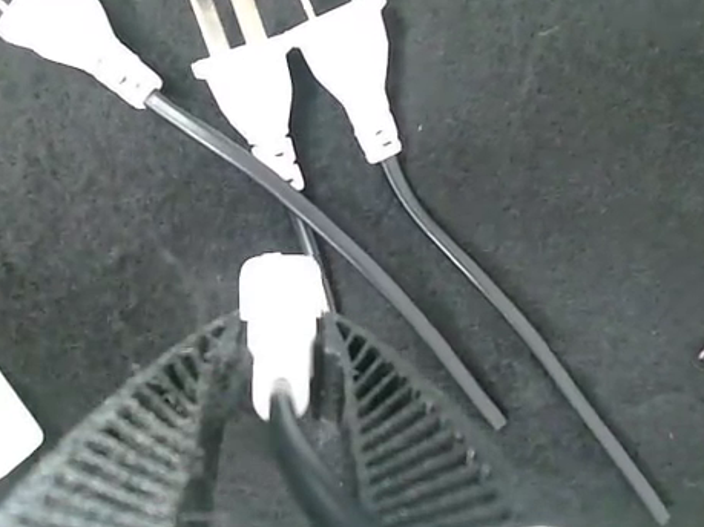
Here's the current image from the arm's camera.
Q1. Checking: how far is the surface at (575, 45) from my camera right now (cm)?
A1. 17.3

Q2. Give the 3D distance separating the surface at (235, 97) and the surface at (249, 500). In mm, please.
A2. 113

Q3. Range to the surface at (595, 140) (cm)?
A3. 17.7

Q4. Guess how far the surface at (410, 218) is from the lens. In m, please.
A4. 0.183

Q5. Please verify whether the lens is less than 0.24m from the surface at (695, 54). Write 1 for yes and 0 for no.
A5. 1

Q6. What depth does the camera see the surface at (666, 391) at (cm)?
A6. 19.0

